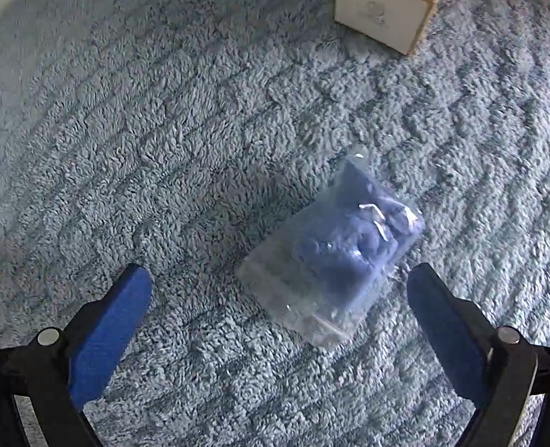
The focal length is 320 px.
Point [55, 393] closer than 100 mm to the lens? (yes/no) Yes.
Are the camera and point [136, 187] more than 300 mm apart? (yes/no) No.
Which sits further from the lens, point [480, 58] or point [100, 55]? Reply in plain English. Depth comparison of point [100, 55] and point [480, 58]: the farther is point [100, 55].
what is distance of point [487, 56] to the camera
A rough figure will do. Reply in plain English. From the viewpoint of this photo, point [487, 56] is 129 mm away.
What distance separates point [171, 165] from the camera? A rough figure will do. Reply in plain English. From where the picture was taken, point [171, 165] is about 143 mm away.
Tell me the distance from the camera to point [307, 21]. A rough figure will do. Reply in plain English. The distance from the camera to point [307, 21] is 141 mm.
